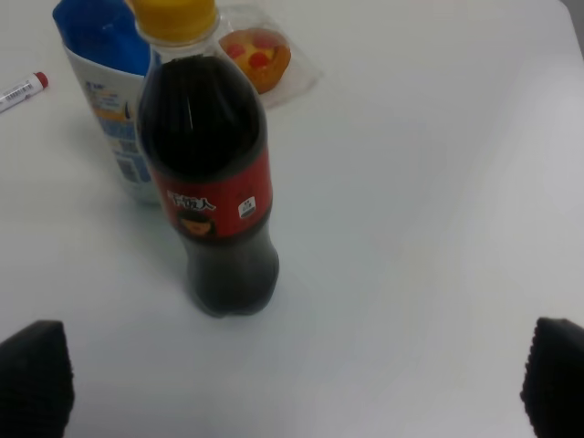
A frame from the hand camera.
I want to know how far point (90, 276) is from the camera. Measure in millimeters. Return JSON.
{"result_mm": 428}
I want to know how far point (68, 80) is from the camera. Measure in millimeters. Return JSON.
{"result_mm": 574}
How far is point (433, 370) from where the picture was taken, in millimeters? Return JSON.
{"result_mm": 380}
